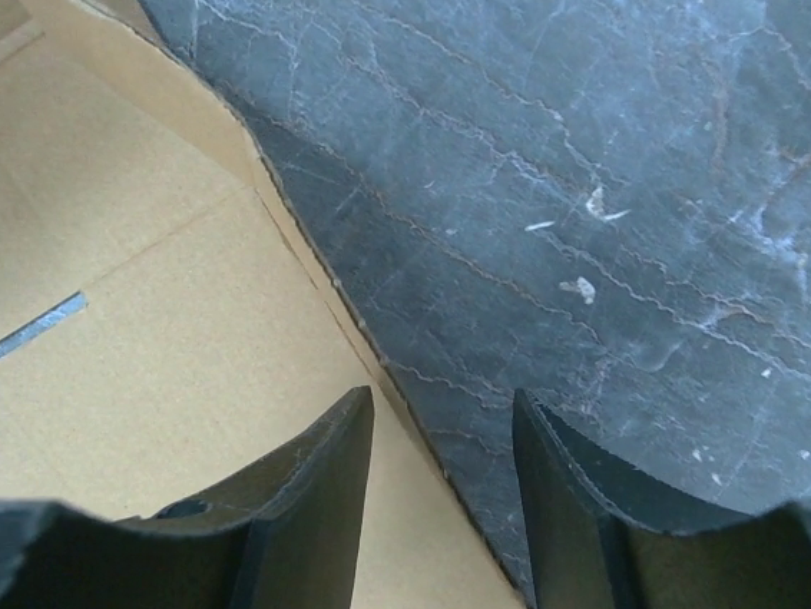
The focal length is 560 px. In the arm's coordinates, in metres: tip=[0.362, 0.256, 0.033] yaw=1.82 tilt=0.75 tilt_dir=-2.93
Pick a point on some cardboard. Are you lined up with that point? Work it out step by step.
Cardboard: pixel (214, 338)
Spot straight below the gripper: (439, 386)
Offset right in the image ≈ -0.066 m
Offset up in the image ≈ 0.015 m
Image right, in the arm's axes = (cos(yaw), sin(yaw)) = (cos(1.82), sin(1.82)) = (-0.247, 0.969)
Image up, in the arm's axes = (-sin(yaw), cos(yaw)) = (-0.969, -0.247)
Move = offset right × image right + offset up × image up = -0.066 × (-0.247, 0.969) + 0.015 × (-0.969, -0.247) = (0.002, -0.068) m
New position = tip + move = (0.362, 0.256) + (0.002, -0.068) = (0.364, 0.188) m
Distance to move = √(0.002² + (-0.068)²) = 0.068 m
Lined up (within 0.02 m)? 0.068 ≥ 0.02, so no
